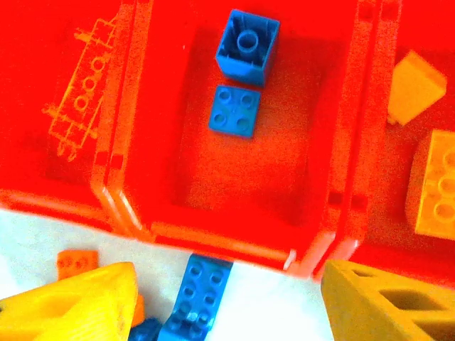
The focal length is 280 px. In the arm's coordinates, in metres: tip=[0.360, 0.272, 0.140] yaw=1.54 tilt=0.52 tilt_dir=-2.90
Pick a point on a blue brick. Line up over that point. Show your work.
Blue brick: pixel (149, 329)
Spot straight below the gripper: (248, 233)
Gap right in the picture ~ -0.079 m
Gap up in the picture ~ -0.079 m
Picture right, in the arm's axes = (cos(yaw), sin(yaw)) = (cos(1.54), sin(1.54)) = (0.031, 1.000)
Picture up, in the arm's axes = (-sin(yaw), cos(yaw)) = (-1.000, 0.031)
Move = gap right * picture right + gap up * picture up = -0.079 * (0.031, 1.000) + (-0.079) * (-1.000, 0.031) = (0.077, -0.081) m
New position = tip + move = (0.360, 0.272) + (0.077, -0.081) = (0.437, 0.191) m
Length of the move = sqrt(0.077**2 + (-0.081)**2) = 0.112 m
Lined up already (within 0.02 m)? 0.112 >= 0.02, so no
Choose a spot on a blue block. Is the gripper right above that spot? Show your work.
Blue block: pixel (247, 50)
Spot straight below the gripper: (248, 233)
Gap right in the picture ~ 0.002 m
Gap up in the picture ~ 0.113 m
Picture right, in the arm's axes = (cos(yaw), sin(yaw)) = (cos(1.54), sin(1.54)) = (0.031, 1.000)
Picture up, in the arm's axes = (-sin(yaw), cos(yaw)) = (-1.000, 0.031)
Move = gap right * picture right + gap up * picture up = 0.002 * (0.031, 1.000) + 0.113 * (-1.000, 0.031) = (-0.113, 0.006) m
New position = tip + move = (0.360, 0.272) + (-0.113, 0.006) = (0.247, 0.278) m
Length of the move = sqrt((-0.113)**2 + 0.006**2) = 0.113 m
Lined up (within 0.02 m)? 0.113 >= 0.02, so no
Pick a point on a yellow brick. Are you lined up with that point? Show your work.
Yellow brick: pixel (419, 84)
Spot straight below the gripper: (248, 233)
Gap right in the picture ~ 0.106 m
Gap up in the picture ~ 0.089 m
Picture right, in the arm's axes = (cos(yaw), sin(yaw)) = (cos(1.54), sin(1.54)) = (0.031, 1.000)
Picture up, in the arm's axes = (-sin(yaw), cos(yaw)) = (-1.000, 0.031)
Move = gap right * picture right + gap up * picture up = 0.106 * (0.031, 1.000) + 0.089 * (-1.000, 0.031) = (-0.086, 0.109) m
New position = tip + move = (0.360, 0.272) + (-0.086, 0.109) = (0.274, 0.381) m
Length of the move = sqrt((-0.086)**2 + 0.109**2) = 0.139 m
Lined up (within 0.02 m)? 0.139 >= 0.02, so no
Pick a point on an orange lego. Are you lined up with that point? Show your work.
Orange lego: pixel (430, 200)
Spot straight below the gripper: (248, 233)
Gap right in the picture ~ 0.113 m
Gap up in the picture ~ 0.019 m
Picture right, in the arm's axes = (cos(yaw), sin(yaw)) = (cos(1.54), sin(1.54)) = (0.031, 1.000)
Picture up, in the arm's axes = (-sin(yaw), cos(yaw)) = (-1.000, 0.031)
Move = gap right * picture right + gap up * picture up = 0.113 * (0.031, 1.000) + 0.019 * (-1.000, 0.031) = (-0.015, 0.114) m
New position = tip + move = (0.360, 0.272) + (-0.015, 0.114) = (0.345, 0.386) m
Length of the move = sqrt((-0.015)**2 + 0.114**2) = 0.115 m
Lined up (within 0.02 m)? 0.115 >= 0.02, so no
